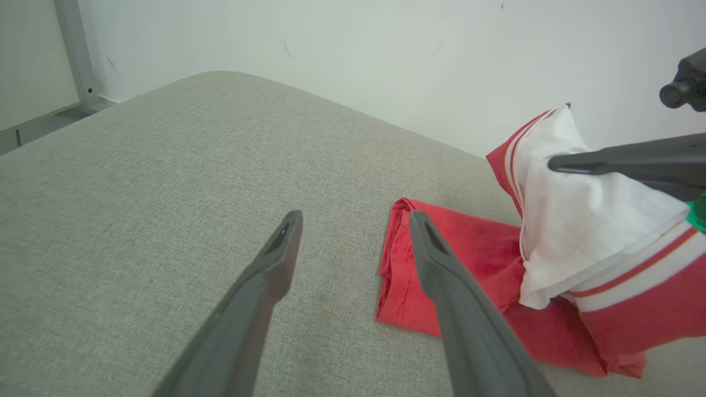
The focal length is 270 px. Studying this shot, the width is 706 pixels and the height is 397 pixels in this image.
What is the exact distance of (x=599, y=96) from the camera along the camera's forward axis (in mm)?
541

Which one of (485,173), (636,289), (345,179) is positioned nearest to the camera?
(636,289)

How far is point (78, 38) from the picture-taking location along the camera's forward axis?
0.58 meters

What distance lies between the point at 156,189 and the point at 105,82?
740 millimetres

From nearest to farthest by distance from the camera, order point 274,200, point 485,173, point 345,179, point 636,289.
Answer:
point 636,289 < point 274,200 < point 345,179 < point 485,173

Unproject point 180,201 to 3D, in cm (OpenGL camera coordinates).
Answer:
(-13.3, -0.8, -20.9)

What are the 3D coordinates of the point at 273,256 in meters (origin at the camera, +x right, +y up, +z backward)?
(-0.024, -0.020, -0.083)

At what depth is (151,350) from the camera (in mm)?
142

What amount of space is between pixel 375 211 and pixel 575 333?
0.19m

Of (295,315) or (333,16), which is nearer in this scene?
(295,315)

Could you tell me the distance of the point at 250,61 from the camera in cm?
60.7

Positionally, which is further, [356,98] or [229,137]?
[356,98]

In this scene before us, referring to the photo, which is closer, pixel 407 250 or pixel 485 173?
pixel 407 250

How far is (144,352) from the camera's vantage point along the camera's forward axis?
0.14 m

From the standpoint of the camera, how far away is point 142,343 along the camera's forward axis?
143 mm

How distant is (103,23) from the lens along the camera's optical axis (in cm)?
59.6

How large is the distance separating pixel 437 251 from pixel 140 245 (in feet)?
0.64

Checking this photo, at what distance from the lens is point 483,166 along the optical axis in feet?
1.39

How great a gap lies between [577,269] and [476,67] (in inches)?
20.30

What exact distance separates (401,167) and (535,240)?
0.17 metres

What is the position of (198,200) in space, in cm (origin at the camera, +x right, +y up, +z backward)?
(-12.2, -0.7, -21.4)

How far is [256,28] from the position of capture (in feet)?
1.86

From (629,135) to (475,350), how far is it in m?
0.81
